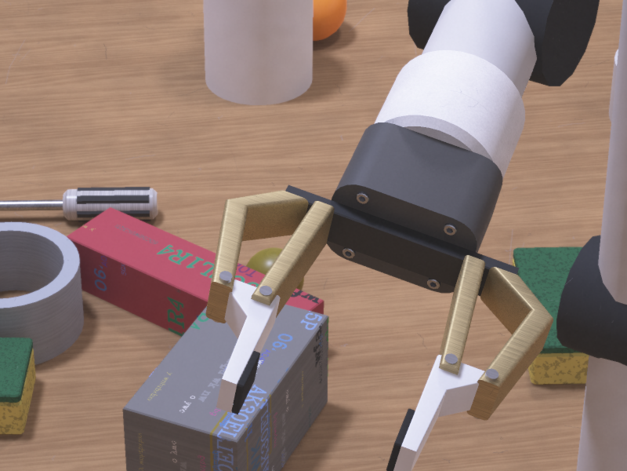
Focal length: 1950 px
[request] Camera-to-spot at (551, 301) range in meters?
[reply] 1.24 metres.
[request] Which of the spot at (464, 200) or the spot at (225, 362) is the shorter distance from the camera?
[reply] The spot at (464, 200).
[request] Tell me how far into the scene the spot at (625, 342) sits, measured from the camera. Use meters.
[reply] 0.93 metres.
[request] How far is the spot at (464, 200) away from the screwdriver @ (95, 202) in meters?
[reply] 0.67 metres.
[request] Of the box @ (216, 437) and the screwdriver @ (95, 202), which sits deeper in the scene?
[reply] The screwdriver.
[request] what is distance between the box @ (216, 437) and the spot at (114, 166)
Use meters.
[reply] 0.40 metres.
